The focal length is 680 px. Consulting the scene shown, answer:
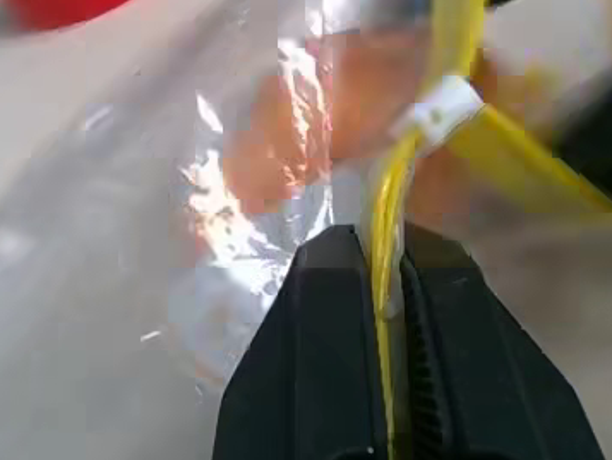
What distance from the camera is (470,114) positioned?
0.090 meters

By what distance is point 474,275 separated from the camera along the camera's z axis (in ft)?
0.251

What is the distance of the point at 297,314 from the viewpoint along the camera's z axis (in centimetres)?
7.2

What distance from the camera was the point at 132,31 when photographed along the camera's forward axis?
0.348m

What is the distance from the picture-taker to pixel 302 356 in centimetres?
6.7

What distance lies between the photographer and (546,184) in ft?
0.364

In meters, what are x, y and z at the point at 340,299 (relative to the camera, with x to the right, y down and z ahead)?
(0.004, 0.007, 0.073)

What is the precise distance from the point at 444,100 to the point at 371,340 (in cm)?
3.6

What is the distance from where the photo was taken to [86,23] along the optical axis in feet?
1.245

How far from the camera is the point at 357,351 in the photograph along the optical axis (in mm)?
67

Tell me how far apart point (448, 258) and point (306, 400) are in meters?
0.026

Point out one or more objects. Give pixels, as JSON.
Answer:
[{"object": "clear plastic bag", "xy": [151, 167]}]

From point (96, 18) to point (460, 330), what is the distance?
363mm

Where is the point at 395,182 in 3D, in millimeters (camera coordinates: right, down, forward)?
(11, -6, 85)
